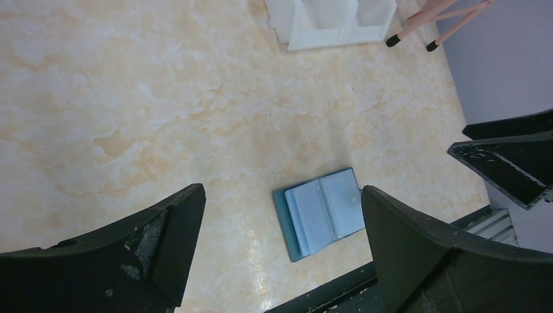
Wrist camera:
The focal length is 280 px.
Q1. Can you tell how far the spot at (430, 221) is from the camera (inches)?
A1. about 3.7 in

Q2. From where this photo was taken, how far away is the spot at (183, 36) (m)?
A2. about 0.387 m

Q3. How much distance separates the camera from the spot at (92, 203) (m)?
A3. about 0.297 m

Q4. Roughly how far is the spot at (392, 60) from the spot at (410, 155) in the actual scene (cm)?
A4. about 21.3 cm

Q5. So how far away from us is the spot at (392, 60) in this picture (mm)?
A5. about 613 mm

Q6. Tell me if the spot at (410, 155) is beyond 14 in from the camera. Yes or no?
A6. yes

